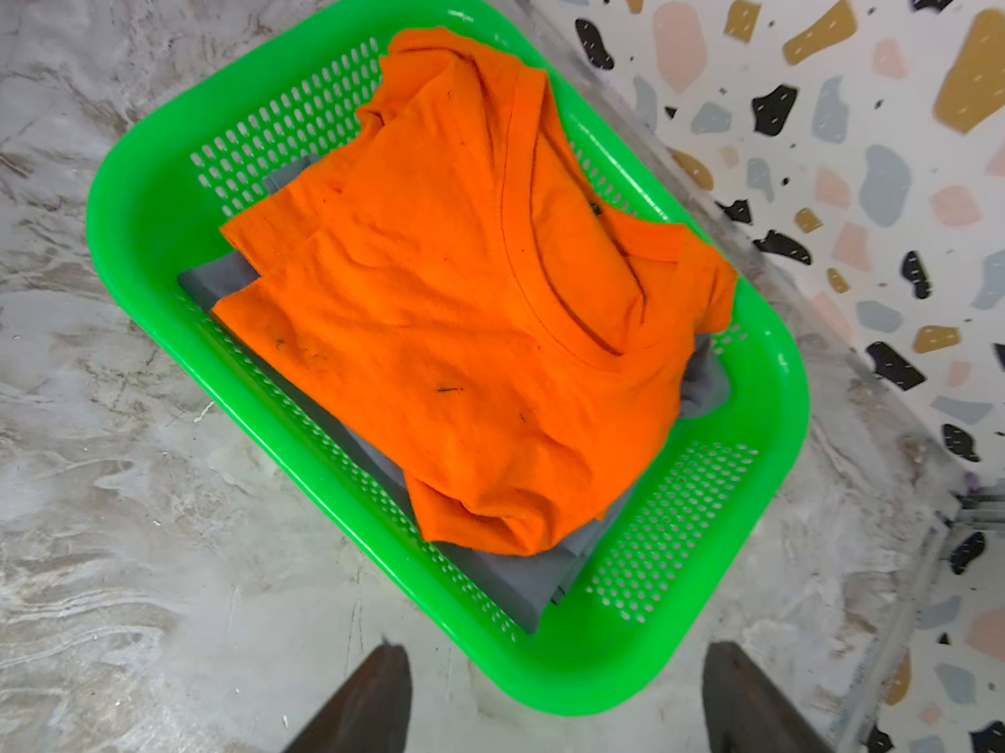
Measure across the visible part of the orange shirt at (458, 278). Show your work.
Actual size ≈ 24.6 cm
Edges: (335, 151), (643, 470)
Size in pixels = √((643 - 335)² + (470 - 151)²) = 443 px
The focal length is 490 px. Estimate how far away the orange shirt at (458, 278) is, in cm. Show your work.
Depth = focal length × actual size / size in pixels = 490 × 24.6 / 443 = 27.2 cm
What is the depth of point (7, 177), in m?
0.310
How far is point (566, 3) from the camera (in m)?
0.430
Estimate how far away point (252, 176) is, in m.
0.283
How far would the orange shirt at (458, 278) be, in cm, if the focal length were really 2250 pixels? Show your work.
Depth = focal length × actual size / size in pixels = 2250 × 24.6 / 443 = 124.9 cm
